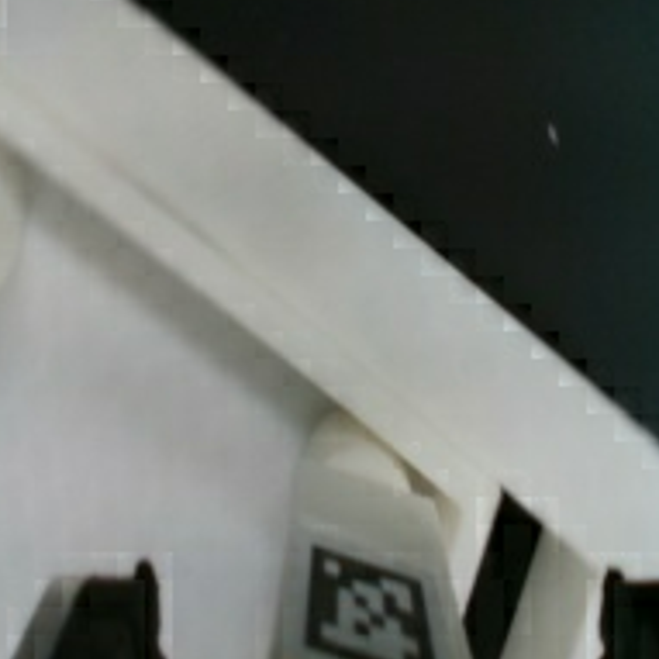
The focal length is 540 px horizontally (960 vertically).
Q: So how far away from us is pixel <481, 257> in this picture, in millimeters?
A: 145
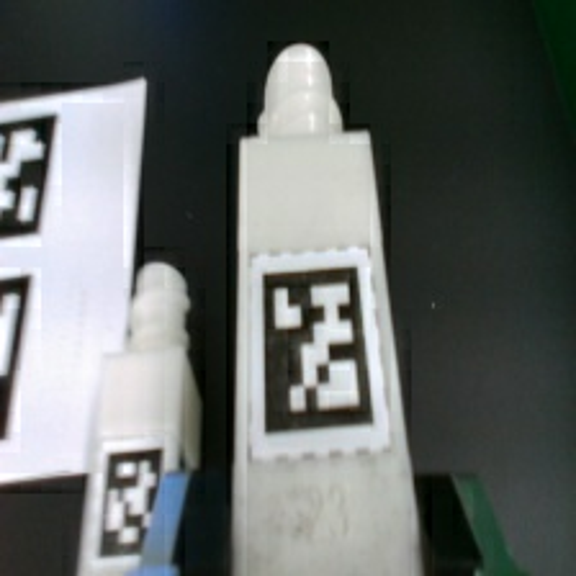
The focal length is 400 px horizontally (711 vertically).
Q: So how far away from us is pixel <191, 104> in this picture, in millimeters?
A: 234
